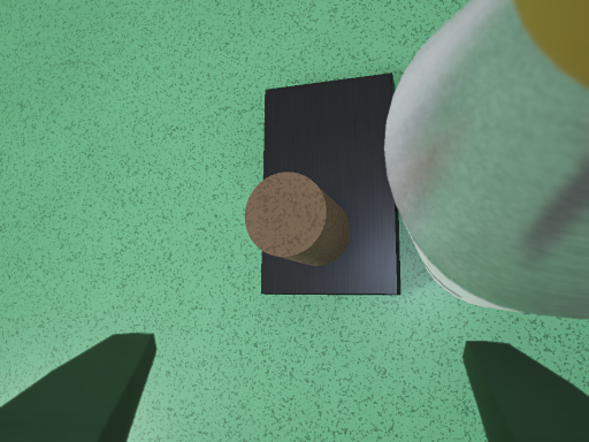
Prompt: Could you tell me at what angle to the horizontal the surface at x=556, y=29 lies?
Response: 90°

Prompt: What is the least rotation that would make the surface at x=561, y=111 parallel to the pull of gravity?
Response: 24°

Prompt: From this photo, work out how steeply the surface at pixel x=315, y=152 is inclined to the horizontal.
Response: 0°

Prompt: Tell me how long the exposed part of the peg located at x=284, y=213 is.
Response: 4.7 centimeters

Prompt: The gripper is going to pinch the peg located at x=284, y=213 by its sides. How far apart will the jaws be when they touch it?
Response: 3.2 centimeters

